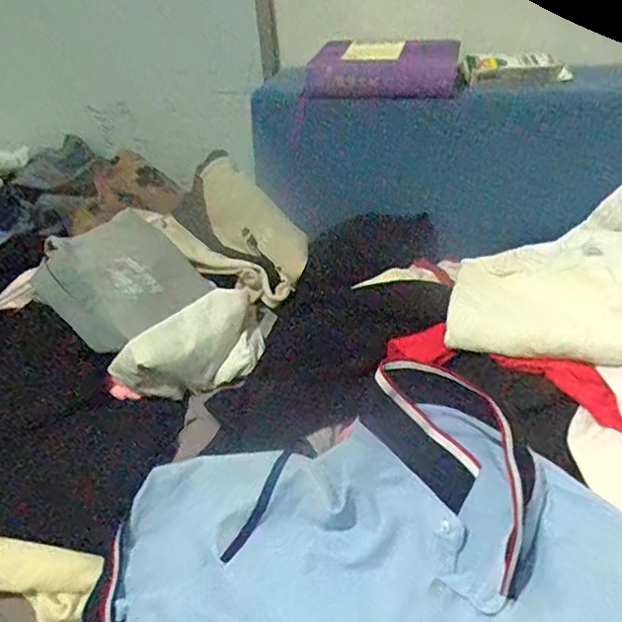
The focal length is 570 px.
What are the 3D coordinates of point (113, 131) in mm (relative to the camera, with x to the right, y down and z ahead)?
(-342, -310, 986)

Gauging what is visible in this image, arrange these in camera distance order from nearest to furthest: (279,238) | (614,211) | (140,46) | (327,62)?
(614,211) < (327,62) < (279,238) < (140,46)

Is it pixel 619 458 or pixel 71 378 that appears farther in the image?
pixel 71 378

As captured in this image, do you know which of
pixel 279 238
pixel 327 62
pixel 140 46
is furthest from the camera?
pixel 140 46

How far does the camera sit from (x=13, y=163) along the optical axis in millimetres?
993

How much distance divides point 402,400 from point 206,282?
0.371m

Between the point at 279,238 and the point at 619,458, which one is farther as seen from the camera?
the point at 279,238

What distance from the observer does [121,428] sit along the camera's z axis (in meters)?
0.760

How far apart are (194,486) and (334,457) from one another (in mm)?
152

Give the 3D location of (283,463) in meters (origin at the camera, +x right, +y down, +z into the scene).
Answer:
(-0.027, 0.150, 0.561)

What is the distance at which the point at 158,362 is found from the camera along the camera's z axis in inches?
26.44

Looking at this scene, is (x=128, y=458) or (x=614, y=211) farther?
(x=128, y=458)

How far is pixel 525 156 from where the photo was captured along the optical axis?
2.394 feet

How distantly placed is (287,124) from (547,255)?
1.241 ft

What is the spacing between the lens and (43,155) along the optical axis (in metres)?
1.065

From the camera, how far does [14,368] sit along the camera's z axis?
707 mm

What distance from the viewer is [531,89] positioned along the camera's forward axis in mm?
712

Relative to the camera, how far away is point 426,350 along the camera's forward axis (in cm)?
62.9

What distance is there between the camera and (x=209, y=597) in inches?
20.30

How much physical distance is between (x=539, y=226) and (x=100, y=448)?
0.649 meters

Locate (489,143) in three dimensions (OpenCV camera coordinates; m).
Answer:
(0.227, -0.213, 0.728)

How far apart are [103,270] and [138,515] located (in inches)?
11.83

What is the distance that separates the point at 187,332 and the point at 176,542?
0.243 metres
